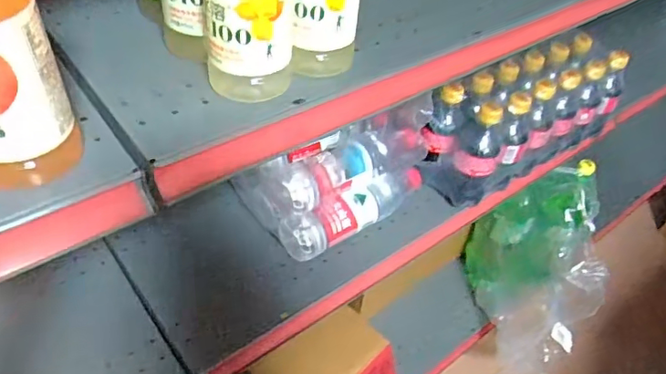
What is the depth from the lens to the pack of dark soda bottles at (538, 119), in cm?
83.9
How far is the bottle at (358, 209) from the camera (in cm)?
72.4
